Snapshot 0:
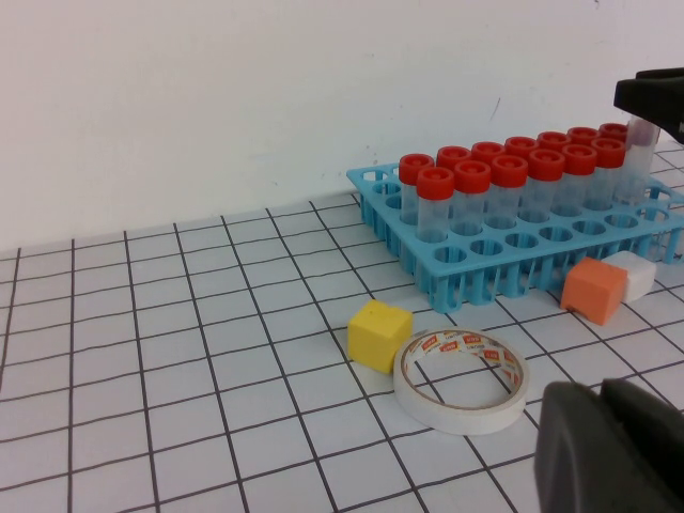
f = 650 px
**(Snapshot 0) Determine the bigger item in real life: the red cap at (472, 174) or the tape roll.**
tape roll

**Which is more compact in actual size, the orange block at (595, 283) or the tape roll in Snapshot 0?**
orange block

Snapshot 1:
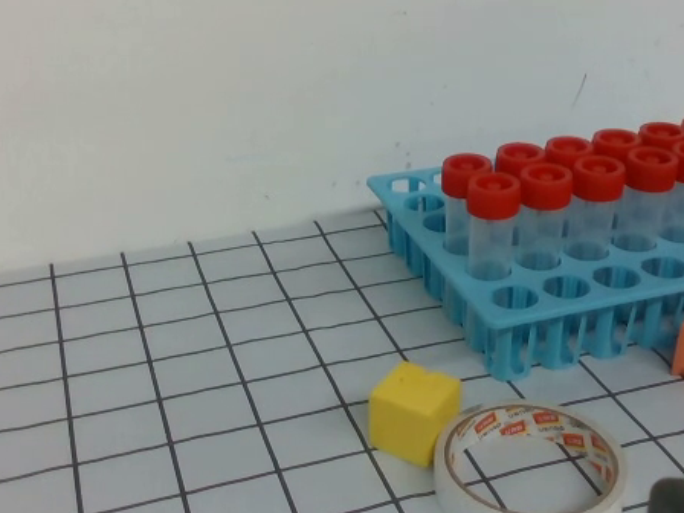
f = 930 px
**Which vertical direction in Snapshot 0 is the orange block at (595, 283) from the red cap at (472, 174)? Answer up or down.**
down

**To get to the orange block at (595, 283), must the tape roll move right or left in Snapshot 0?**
right

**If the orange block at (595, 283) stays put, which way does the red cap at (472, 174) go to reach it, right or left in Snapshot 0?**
right

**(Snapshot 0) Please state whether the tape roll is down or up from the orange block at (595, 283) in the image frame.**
down

